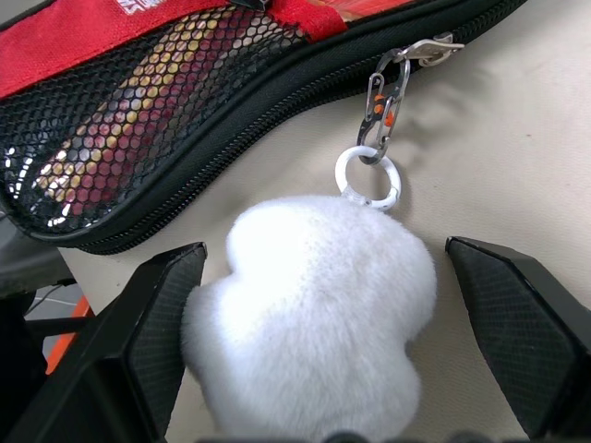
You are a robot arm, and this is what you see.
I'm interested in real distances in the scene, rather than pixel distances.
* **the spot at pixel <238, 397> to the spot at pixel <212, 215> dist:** 2.5 inches
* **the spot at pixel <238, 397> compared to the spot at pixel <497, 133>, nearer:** the spot at pixel <238, 397>
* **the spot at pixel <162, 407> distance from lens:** 2.6 inches
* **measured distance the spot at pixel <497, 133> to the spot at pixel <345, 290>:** 3.0 inches
